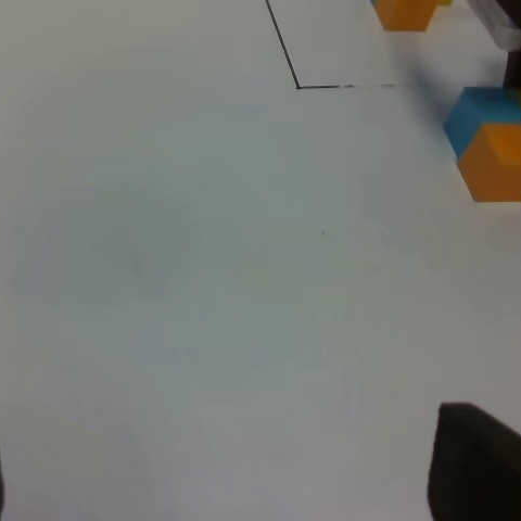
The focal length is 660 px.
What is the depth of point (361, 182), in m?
0.474
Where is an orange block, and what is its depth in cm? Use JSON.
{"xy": [504, 162], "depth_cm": 44.6}
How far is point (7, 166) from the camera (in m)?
0.445
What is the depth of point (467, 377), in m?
0.393
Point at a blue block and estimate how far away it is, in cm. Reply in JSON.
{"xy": [482, 105], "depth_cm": 47.3}
